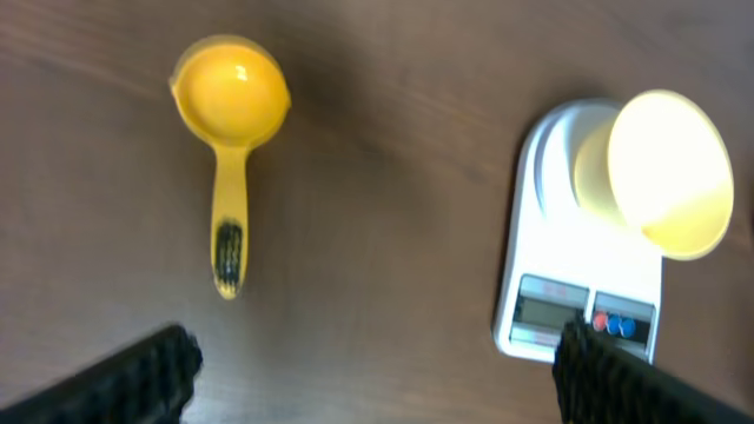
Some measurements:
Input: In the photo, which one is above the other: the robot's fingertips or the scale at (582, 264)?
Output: the scale at (582, 264)
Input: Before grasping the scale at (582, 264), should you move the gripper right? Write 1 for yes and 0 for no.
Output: 1
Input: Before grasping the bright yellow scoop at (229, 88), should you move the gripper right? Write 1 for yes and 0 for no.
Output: 0
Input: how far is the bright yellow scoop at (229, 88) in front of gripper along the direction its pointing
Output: 7.2 in
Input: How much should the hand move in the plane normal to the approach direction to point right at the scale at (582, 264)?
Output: 6.4 in right, 3.9 in down
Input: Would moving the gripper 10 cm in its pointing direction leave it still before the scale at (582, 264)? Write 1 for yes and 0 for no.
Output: 1
